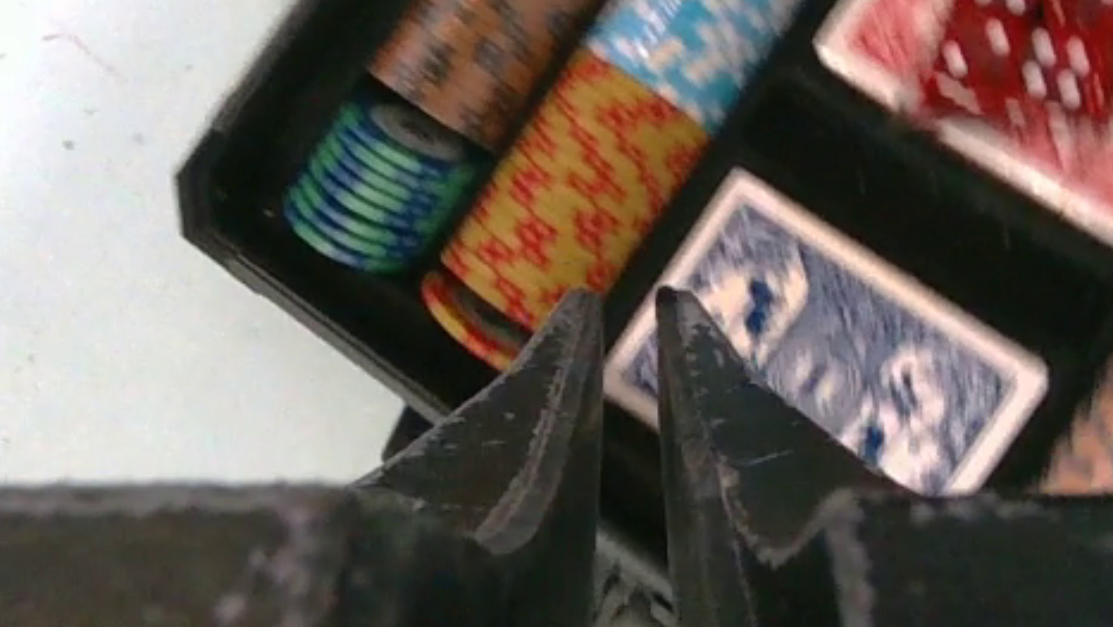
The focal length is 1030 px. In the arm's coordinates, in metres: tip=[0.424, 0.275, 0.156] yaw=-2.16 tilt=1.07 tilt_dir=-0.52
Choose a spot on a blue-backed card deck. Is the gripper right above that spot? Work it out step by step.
Blue-backed card deck: pixel (916, 385)
Where the gripper would land: (697, 343)
Gap right in the image ~ 0.055 m
Gap up in the image ~ -0.011 m
Image right, in the arm's axes = (cos(yaw), sin(yaw)) = (cos(-2.16), sin(-2.16)) = (-0.556, -0.831)
Image up, in the arm's axes = (-sin(yaw), cos(yaw)) = (0.831, -0.556)
Move = gap right * image right + gap up * image up = 0.055 * (-0.556, -0.831) + (-0.011) * (0.831, -0.556) = (-0.040, -0.040) m
Goal = tip + move = (0.424, 0.275) + (-0.040, -0.040) = (0.384, 0.235) m
Distance to move = sqrt((-0.040)**2 + (-0.040)**2) = 0.057 m
Lined up (within 0.02 m)? 0.057 >= 0.02, so no
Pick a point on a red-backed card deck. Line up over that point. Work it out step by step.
Red-backed card deck: pixel (1097, 170)
Where the gripper would land: (697, 343)
Gap right in the image ~ 0.101 m
Gap up in the image ~ 0.040 m
Image right, in the arm's axes = (cos(yaw), sin(yaw)) = (cos(-2.16), sin(-2.16)) = (-0.556, -0.831)
Image up, in the arm's axes = (-sin(yaw), cos(yaw)) = (0.831, -0.556)
Move = gap right * image right + gap up * image up = 0.101 * (-0.556, -0.831) + 0.040 * (0.831, -0.556) = (-0.023, -0.106) m
Goal = tip + move = (0.424, 0.275) + (-0.023, -0.106) = (0.401, 0.169) m
Distance to move = sqrt((-0.023)**2 + (-0.106)**2) = 0.108 m
Lined up to begin with (within 0.02 m)? 0.108 >= 0.02, so no
